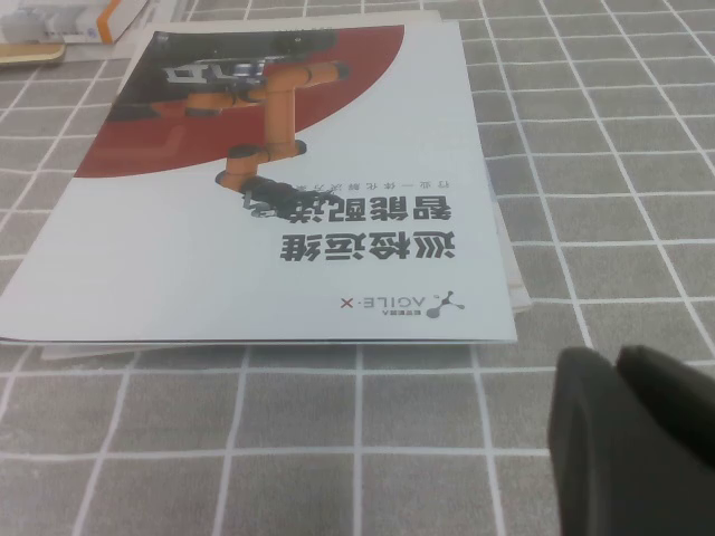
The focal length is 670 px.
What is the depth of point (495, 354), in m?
0.280
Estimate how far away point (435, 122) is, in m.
0.370
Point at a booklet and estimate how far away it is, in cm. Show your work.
Location: (279, 187)
Opposite edges: (71, 183), (488, 182)
Apparent size = sqrt((488 - 71)^2 + (183 - 182)^2) = 417 px
Physical size ≈ 20.9 cm
Depth = focal length * physical size / apparent size = 670 * 20.9 / 417 = 33.6 cm
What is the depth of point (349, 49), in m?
0.440
